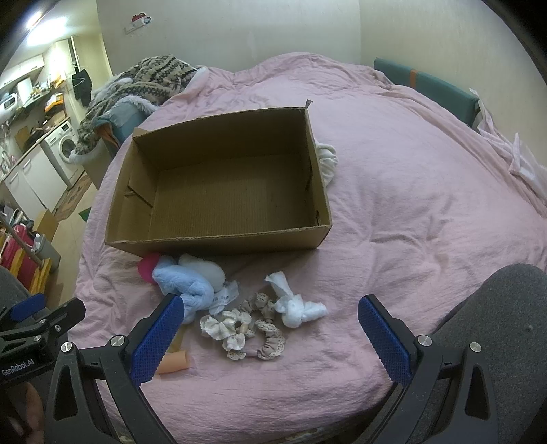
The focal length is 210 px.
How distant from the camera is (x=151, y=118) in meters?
0.561

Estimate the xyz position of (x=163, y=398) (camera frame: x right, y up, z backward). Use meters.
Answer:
(-0.119, -0.179, -0.157)

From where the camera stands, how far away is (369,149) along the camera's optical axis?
0.435m

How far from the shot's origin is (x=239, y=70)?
1.262 metres

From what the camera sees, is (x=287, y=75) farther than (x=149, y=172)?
Yes

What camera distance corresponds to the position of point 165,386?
0.171 meters

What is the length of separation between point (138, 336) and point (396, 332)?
0.342ft

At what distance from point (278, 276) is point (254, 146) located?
222 millimetres

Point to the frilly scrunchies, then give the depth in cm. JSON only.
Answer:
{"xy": [241, 330], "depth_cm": 20.0}

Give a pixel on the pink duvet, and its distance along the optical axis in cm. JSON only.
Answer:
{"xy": [410, 205], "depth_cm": 30.9}

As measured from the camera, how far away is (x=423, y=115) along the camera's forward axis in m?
0.591

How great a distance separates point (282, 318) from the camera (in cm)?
20.7

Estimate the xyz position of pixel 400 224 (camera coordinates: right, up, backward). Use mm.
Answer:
(206, 20, -294)

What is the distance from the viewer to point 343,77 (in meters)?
0.937

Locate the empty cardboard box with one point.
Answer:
(219, 236)

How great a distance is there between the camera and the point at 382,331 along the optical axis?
0.075 metres

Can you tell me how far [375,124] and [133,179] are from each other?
0.666 meters

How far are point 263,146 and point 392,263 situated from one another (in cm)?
26.9

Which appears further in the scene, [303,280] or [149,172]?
[149,172]

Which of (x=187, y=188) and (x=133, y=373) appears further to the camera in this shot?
(x=187, y=188)
